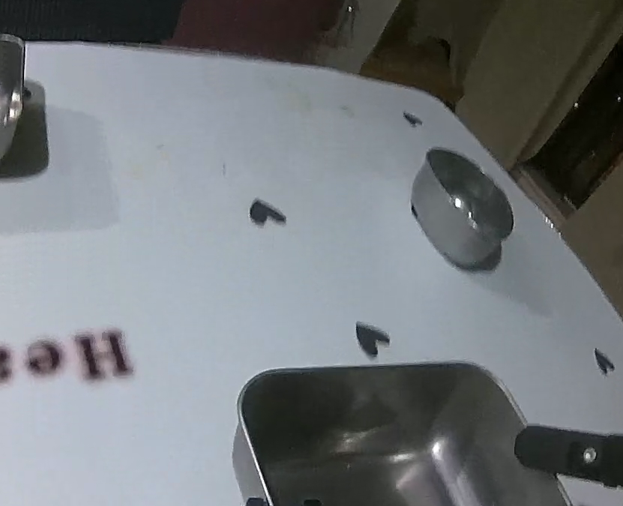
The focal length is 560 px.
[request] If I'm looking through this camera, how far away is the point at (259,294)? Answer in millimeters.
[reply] Close to 317 millimeters.
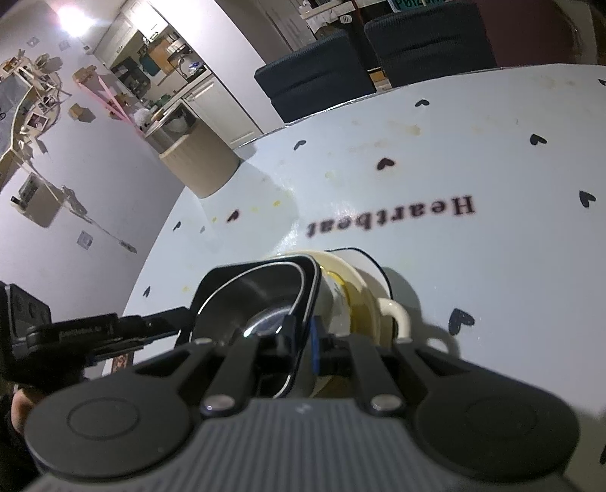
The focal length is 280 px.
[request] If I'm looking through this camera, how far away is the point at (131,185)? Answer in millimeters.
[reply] Close to 1026 millimeters.
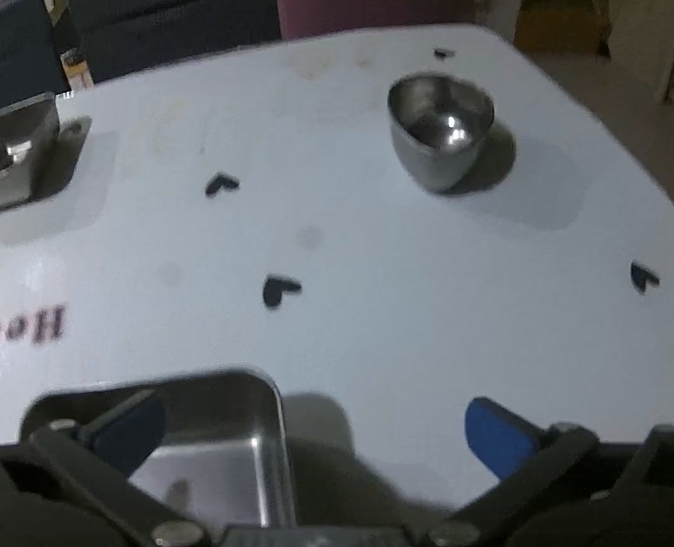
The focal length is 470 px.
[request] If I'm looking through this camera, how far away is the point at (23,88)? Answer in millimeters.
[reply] Close to 707 millimeters.
